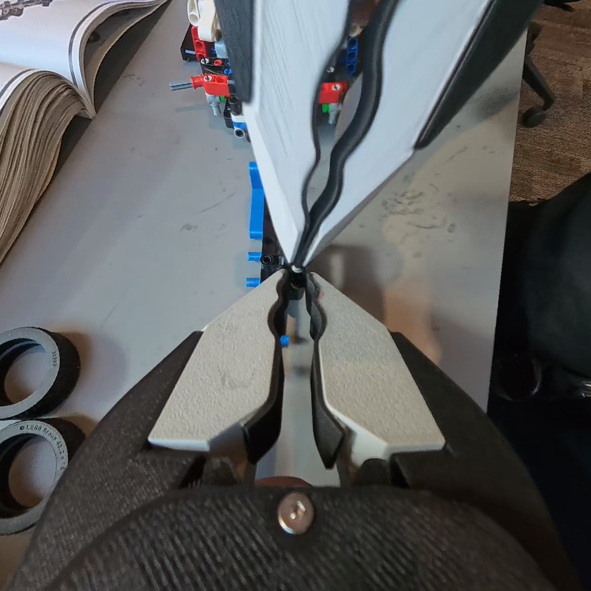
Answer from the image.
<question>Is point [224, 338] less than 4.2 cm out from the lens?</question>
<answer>nope</answer>
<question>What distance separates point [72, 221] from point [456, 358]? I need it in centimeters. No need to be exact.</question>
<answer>23 cm</answer>
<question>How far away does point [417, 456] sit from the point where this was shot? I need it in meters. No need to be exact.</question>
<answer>0.06 m</answer>
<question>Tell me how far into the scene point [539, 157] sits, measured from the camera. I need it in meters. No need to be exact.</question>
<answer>1.07 m</answer>
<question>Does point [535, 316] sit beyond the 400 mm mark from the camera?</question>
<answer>nope</answer>
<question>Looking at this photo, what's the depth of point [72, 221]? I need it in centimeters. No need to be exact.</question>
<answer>18 cm</answer>
